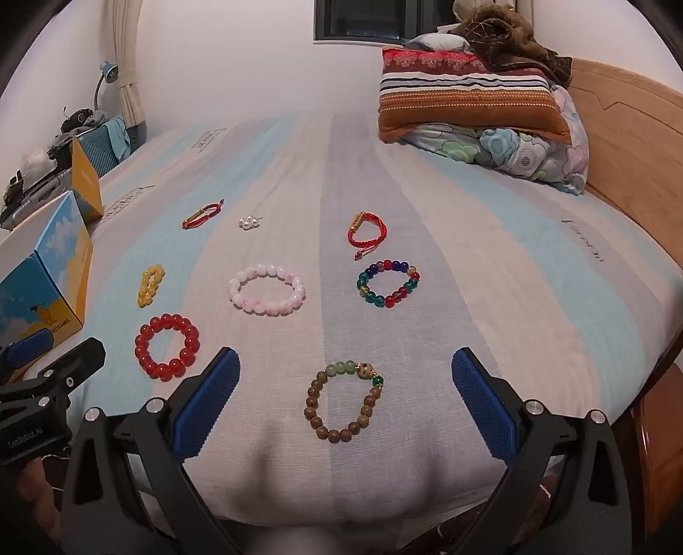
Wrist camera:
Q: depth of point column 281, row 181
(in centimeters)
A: 49.6 cm
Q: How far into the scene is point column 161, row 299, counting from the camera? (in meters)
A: 0.235 m
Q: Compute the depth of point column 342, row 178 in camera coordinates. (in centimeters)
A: 50.6 cm
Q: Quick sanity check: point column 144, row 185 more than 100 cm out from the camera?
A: no
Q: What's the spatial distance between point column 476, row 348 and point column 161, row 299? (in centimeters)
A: 32.2 cm
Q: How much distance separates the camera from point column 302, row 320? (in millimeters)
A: 228 mm
